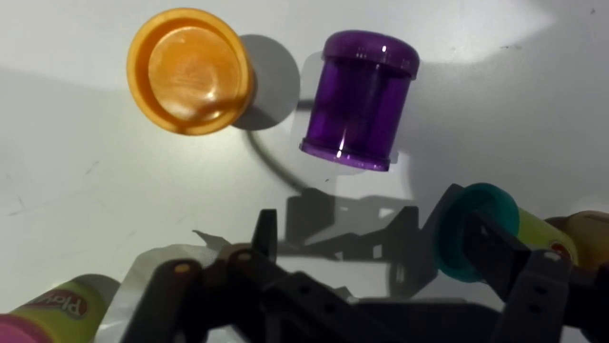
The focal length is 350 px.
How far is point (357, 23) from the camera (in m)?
0.186
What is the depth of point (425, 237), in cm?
20.6
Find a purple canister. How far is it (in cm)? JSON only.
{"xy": [371, 67], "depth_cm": 14.9}
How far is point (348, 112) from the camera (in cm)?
15.4
